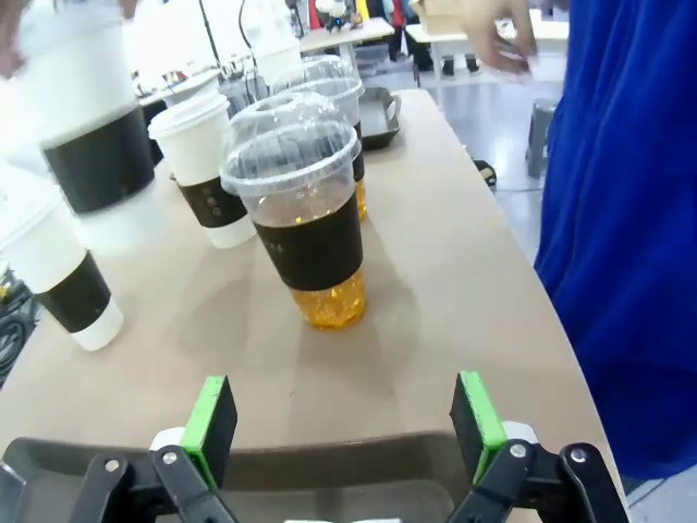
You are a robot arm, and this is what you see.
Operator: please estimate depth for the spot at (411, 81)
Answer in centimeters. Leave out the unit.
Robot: 368.6
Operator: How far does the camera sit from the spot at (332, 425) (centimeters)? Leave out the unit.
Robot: 25.0
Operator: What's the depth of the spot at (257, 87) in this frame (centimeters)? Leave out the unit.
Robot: 209.6
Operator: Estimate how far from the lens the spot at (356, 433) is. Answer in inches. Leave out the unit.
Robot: 9.5
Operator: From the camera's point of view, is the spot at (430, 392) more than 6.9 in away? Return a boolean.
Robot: true
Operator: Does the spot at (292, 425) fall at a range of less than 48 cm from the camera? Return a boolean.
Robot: true
